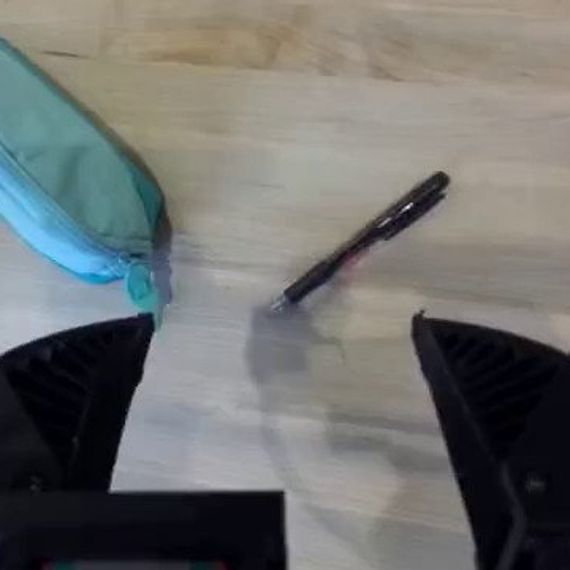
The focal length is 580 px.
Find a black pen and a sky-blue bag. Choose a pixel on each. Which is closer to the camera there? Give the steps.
Black pen: at (426, 195), depth ≈ 36.5 cm
Sky-blue bag: at (65, 187), depth ≈ 32.3 cm
Comparison: 32.3 < 36.5
Closer to the camera: sky-blue bag
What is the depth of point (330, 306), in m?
0.382
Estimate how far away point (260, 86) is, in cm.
39.1
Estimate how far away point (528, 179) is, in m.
0.367
